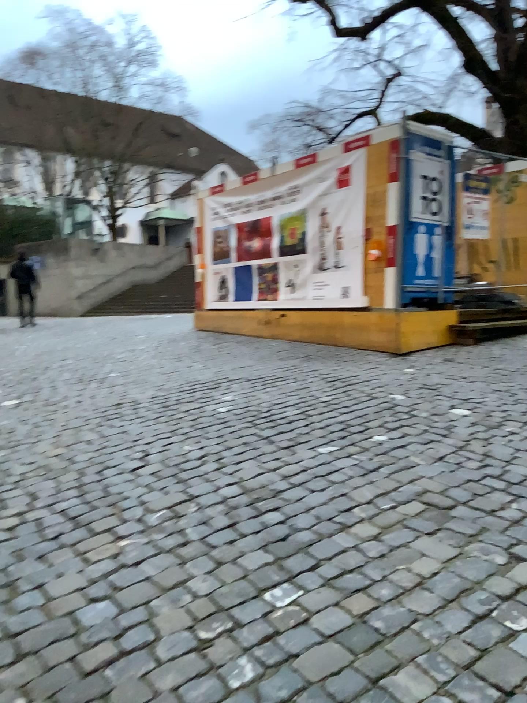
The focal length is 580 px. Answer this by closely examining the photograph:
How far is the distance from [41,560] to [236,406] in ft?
8.10

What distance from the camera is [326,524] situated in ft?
8.98

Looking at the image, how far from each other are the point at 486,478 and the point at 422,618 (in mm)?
1373

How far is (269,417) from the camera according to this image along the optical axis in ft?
14.8

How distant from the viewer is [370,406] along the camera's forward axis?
4.72m

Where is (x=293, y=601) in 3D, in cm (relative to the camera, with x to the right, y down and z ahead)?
(12, 95, 215)

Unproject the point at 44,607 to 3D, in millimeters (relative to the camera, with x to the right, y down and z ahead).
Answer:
(-818, 985, 2180)

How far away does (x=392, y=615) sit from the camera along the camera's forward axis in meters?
2.05

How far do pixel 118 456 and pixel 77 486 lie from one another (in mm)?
483

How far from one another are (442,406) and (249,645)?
3100 mm

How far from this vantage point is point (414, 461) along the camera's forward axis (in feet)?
11.4

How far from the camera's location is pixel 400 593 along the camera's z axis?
7.14ft

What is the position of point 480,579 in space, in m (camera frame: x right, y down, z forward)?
(0.84, 0.91, 2.25)

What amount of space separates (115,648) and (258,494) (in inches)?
50.0

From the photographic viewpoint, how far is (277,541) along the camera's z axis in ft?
8.51

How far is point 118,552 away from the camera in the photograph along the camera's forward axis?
8.38 ft

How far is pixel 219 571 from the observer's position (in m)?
2.37
